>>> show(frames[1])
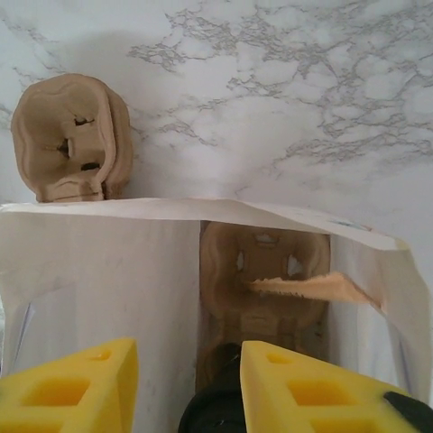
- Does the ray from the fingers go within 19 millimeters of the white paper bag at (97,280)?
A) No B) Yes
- A
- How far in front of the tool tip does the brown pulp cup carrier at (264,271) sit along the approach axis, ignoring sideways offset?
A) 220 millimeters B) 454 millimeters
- A
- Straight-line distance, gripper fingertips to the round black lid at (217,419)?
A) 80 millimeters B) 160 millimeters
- B
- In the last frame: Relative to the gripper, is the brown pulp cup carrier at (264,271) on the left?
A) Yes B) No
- B
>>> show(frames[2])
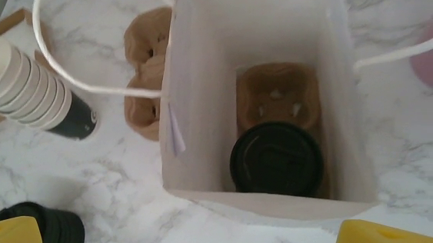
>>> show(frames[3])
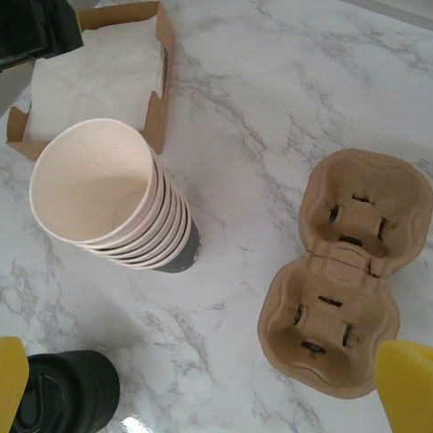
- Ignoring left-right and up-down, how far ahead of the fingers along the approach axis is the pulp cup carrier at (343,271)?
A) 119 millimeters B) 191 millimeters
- B
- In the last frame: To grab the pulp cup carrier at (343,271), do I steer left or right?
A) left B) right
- B
